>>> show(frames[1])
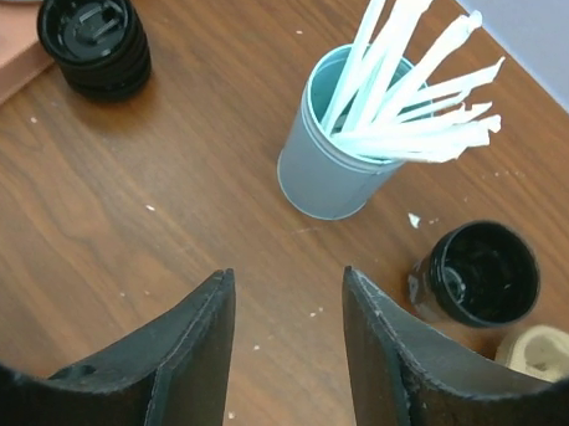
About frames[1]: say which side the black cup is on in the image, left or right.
Right.
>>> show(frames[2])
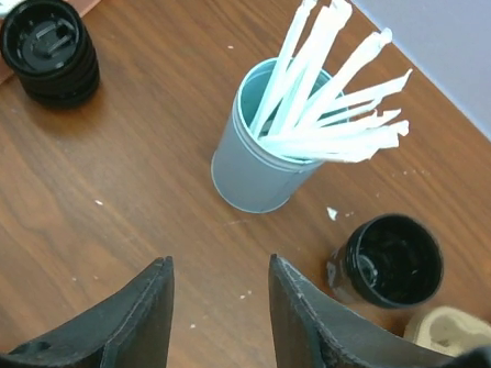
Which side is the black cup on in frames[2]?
Right.
